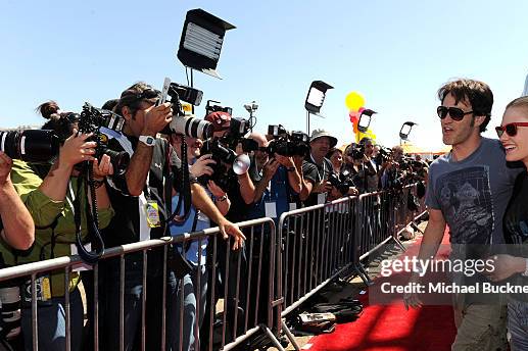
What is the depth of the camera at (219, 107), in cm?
392.9
